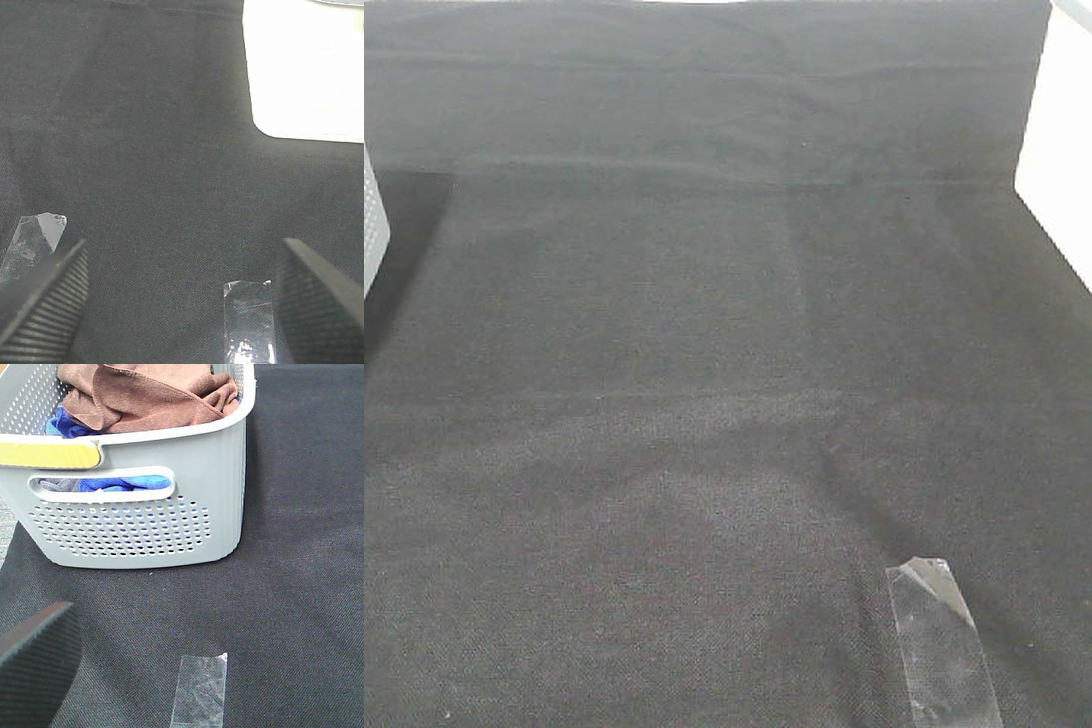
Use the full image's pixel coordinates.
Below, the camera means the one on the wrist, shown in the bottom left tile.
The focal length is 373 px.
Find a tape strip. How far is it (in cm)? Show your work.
Position in the image: (202, 691)
Opposite edges: (175, 688), (224, 692)
Size in pixels = √((224 - 175)² + (692 - 688)²) = 49 px
Real size ≈ 4.4 cm
Depth = focal length × real size / size in pixels = 373 × 4.4 / 49 = 33.5 cm
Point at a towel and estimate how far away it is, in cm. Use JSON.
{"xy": [141, 395], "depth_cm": 46.4}
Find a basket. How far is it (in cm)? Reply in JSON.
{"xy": [141, 526], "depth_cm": 36.4}
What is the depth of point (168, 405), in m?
0.47
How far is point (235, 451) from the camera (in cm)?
32.0
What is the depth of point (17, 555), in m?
0.45
